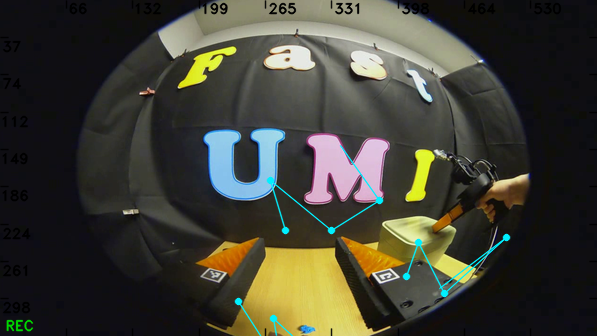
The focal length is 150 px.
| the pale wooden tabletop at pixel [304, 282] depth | 40.8cm. |
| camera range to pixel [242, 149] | 55.8cm. |
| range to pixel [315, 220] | 61.2cm. |
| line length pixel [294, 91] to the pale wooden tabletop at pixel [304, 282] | 85.3cm. |
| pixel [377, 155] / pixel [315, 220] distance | 41.2cm. |
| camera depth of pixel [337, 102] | 56.4cm. |
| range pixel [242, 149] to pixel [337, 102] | 44.1cm. |
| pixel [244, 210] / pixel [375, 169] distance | 58.9cm. |
